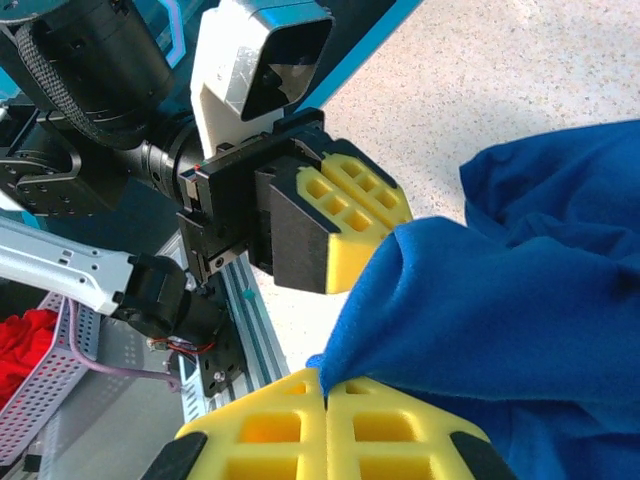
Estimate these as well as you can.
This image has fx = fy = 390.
Question: In terms of depth, which comes first from the camera: the point at (251, 65) or the point at (68, 433)?
Answer: the point at (251, 65)

Question: what is distance of the point at (147, 207) to the camera
Answer: 0.748 m

Question: distance from the point at (194, 175) to the point at (251, 65)?
Answer: 0.054 m

Question: need distance the point at (333, 133) to the point at (212, 343)
Answer: 0.355 m

